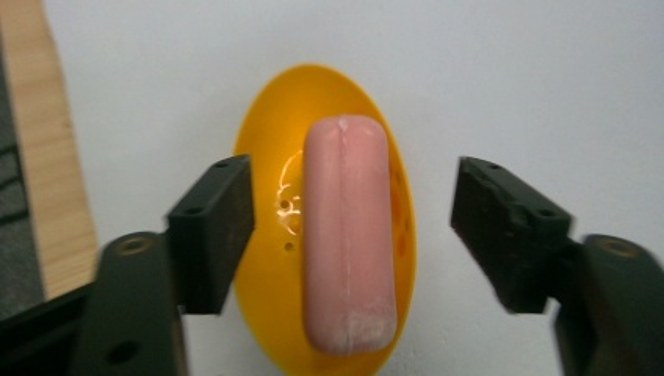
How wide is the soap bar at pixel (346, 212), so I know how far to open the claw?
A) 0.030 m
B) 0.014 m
A
